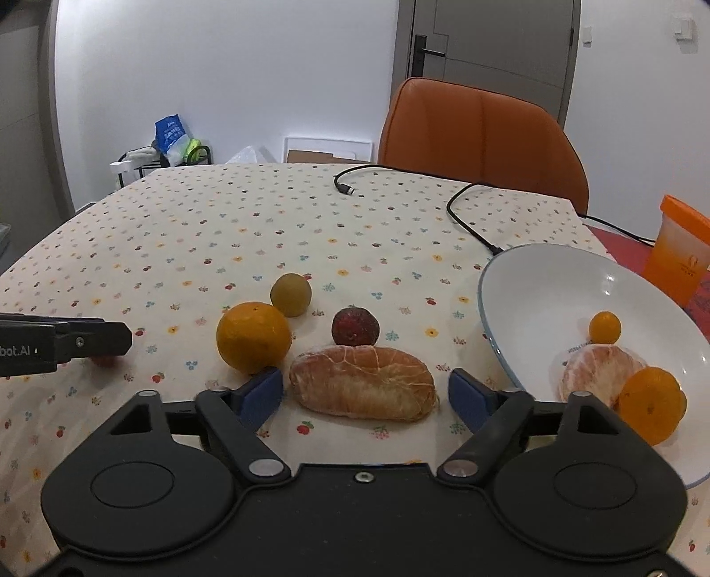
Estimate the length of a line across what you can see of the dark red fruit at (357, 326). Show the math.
True size: about 2.5 cm
Edge pixels: (332, 324), (379, 329)
Size in the image = sqrt((379 - 332)^2 + (329 - 324)^2) = 47 px
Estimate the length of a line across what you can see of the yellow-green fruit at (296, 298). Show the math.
True size: about 2.5 cm
Edge pixels: (276, 280), (307, 308)
Size in the image = sqrt((307 - 276)^2 + (308 - 280)^2) = 42 px
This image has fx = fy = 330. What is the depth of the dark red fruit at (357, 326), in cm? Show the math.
Distance from the camera = focal length * true size / size in the image = 330 * 2.5 / 47 = 17.6 cm
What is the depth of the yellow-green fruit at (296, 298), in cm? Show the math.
Distance from the camera = focal length * true size / size in the image = 330 * 2.5 / 42 = 19.6 cm
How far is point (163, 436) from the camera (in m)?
0.061
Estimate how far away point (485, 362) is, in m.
0.178
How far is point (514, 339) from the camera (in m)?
0.177
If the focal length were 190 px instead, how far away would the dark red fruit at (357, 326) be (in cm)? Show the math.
Distance from the camera = focal length * true size / size in the image = 190 * 2.5 / 47 = 10.1 cm
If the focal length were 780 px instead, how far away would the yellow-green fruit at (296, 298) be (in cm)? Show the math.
Distance from the camera = focal length * true size / size in the image = 780 * 2.5 / 42 = 46.4 cm
